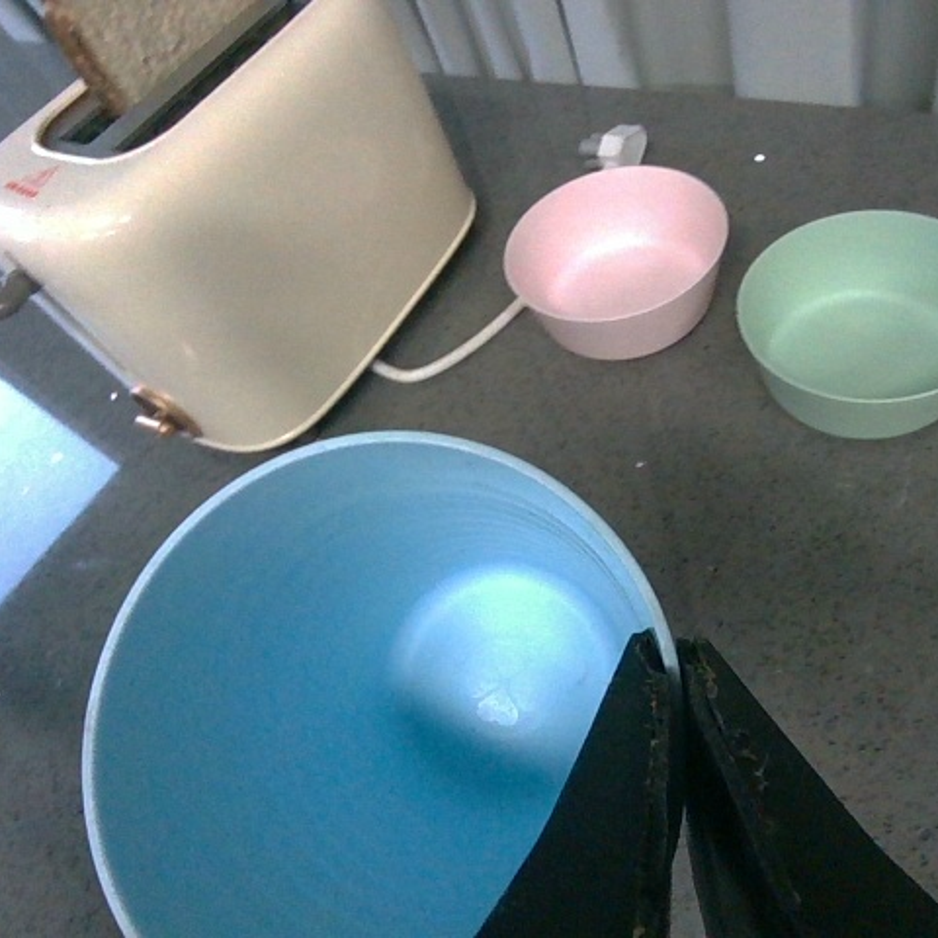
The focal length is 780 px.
What distance separates the toaster from the camera? Answer: Its depth is about 34.1 cm.
Looking at the picture, what's the actual width of the round pink bowl at pixel <612, 258>? Answer: It measures about 11.2 cm.
Order the round pink bowl at pixel <612, 258> and the green bowl at pixel <874, 313> by distance to the camera: which is closest? Answer: Should be the green bowl.
